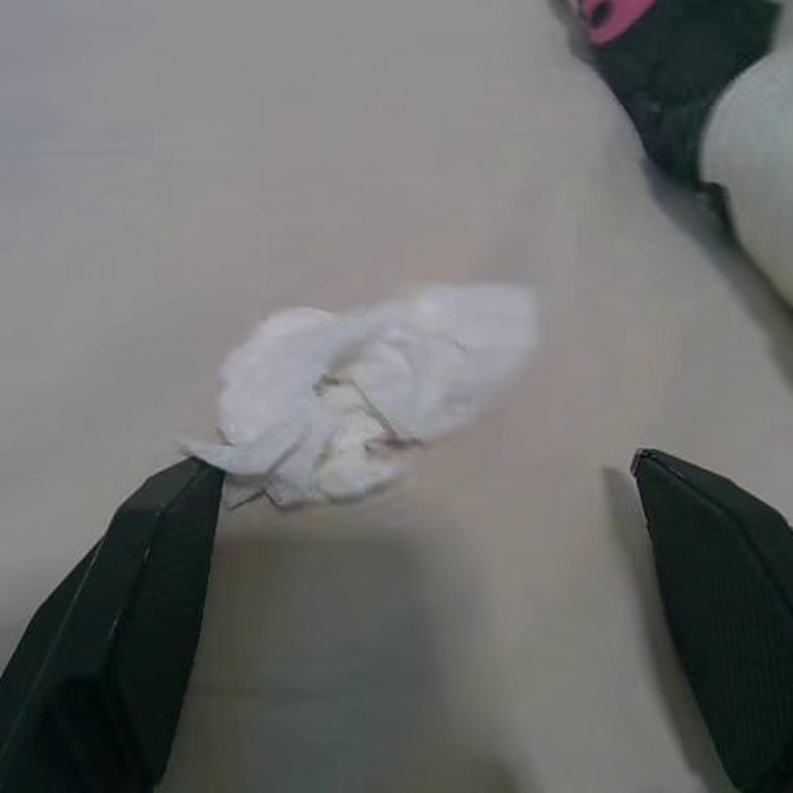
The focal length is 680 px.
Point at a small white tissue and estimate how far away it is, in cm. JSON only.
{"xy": [329, 400], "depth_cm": 11.2}
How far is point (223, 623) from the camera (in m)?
0.09
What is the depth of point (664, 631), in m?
0.09
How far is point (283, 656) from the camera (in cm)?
9.0
